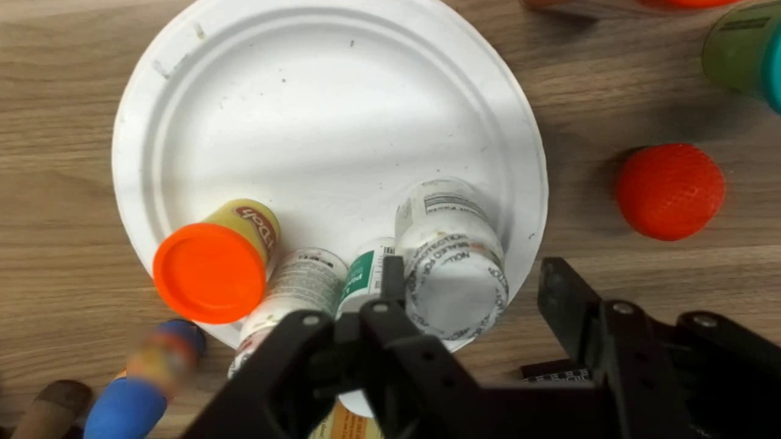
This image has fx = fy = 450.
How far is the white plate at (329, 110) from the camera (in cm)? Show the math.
Physical size ≈ 20.3 cm
Edge pixels: (115, 123), (543, 152)
Apparent size = √((543 - 115)² + (152 - 123)²) = 429 px
Depth = focal length · physical size / apparent size = 450 · 20.3 / 429 = 21.3 cm
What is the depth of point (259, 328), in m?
0.197
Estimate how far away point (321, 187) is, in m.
0.242
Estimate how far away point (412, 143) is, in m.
0.229
